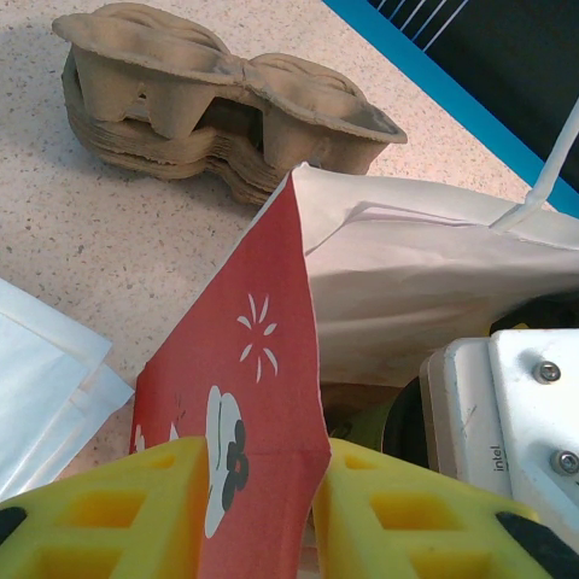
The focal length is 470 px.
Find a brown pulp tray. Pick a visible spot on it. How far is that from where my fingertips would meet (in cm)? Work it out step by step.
Where the fingertips would meet: pixel (259, 461), depth ≈ 9.3 cm
Brown pulp tray: pixel (171, 107), depth ≈ 26.6 cm
Forward = object depth - fingertip depth = 26.6 - 9.3 = 17.3 cm
Right of the fingertips ≈ -4.7 cm
Down from the fingertips ≈ -13.7 cm
Distance = √(forward² + right² + down²) = √(17.3² + (-4.7)² + (-13.7)²) = 22.6 cm
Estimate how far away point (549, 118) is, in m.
0.530
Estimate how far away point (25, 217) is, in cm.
33.4
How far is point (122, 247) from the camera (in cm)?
35.1
